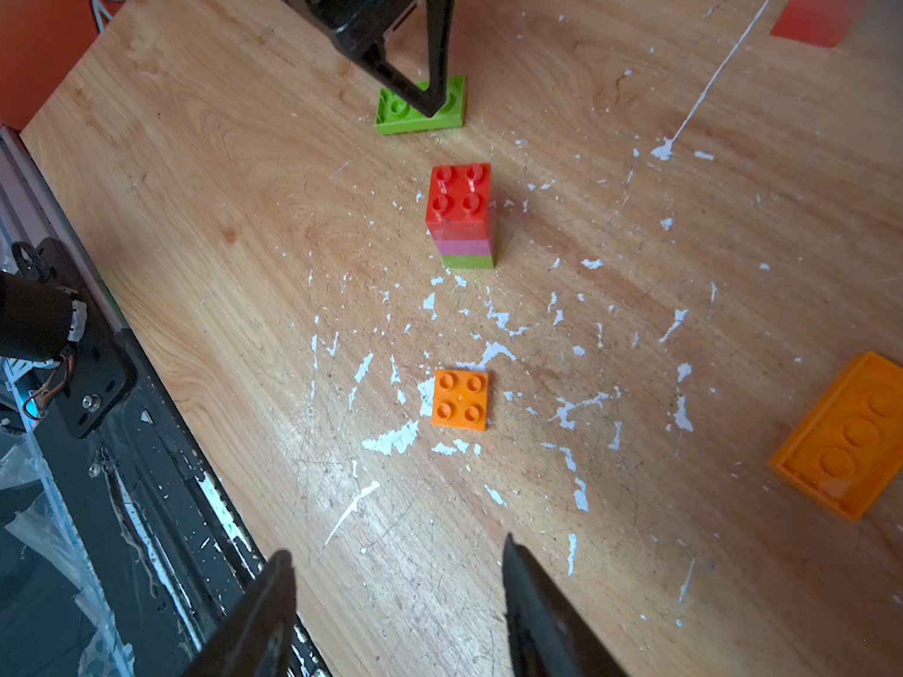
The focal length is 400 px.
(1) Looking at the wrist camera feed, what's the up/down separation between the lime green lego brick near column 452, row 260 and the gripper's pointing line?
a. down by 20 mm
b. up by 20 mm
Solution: b
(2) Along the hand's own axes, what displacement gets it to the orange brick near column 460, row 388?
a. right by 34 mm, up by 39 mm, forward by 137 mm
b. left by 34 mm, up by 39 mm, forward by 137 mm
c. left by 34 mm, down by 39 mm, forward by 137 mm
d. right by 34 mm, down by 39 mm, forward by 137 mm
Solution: d
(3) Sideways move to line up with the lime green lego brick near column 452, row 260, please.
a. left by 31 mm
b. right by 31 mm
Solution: b
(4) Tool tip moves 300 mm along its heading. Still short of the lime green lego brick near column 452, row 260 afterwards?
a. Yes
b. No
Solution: b
